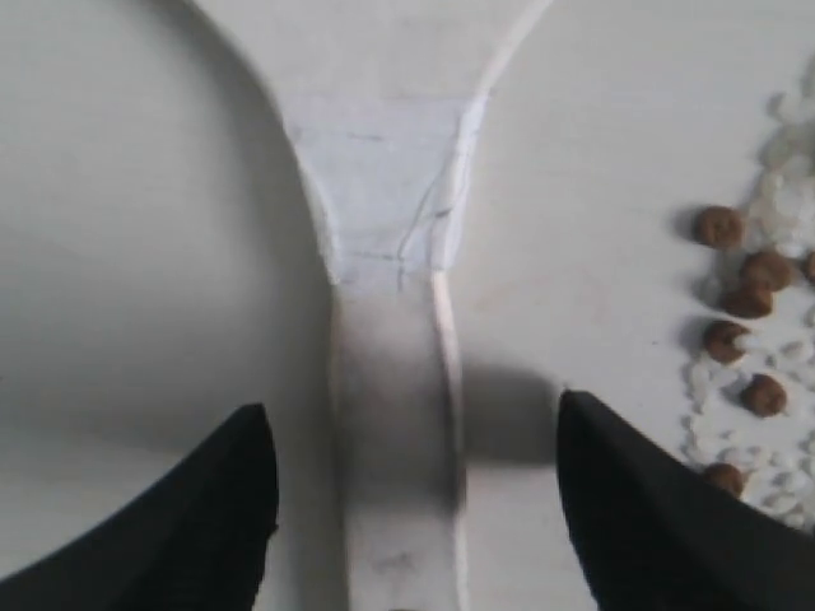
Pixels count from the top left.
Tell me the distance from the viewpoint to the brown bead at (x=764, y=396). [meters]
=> 0.12 m.
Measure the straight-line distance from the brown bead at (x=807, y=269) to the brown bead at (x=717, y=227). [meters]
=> 0.02 m.
